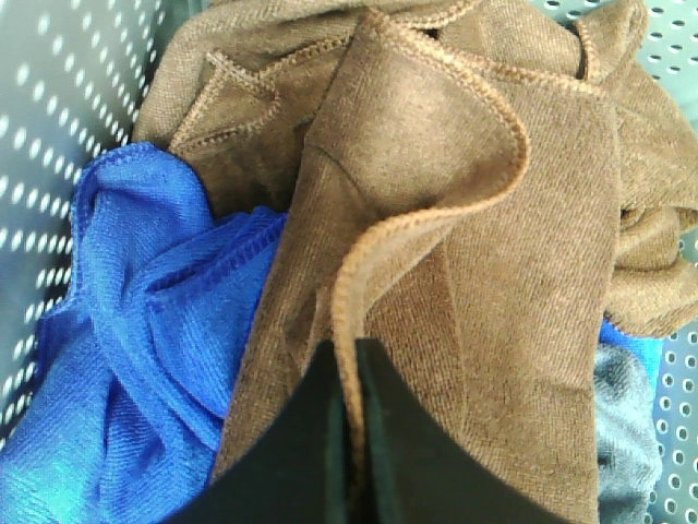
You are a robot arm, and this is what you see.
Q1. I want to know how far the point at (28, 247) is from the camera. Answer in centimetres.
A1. 13.5 cm.

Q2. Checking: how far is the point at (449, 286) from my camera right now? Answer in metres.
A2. 0.190 m.

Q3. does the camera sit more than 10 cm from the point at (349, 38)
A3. Yes.

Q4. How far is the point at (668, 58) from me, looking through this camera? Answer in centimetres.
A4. 22.0 cm.

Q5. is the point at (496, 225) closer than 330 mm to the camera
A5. Yes.

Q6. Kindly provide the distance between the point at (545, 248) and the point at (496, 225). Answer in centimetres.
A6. 1.9 cm.

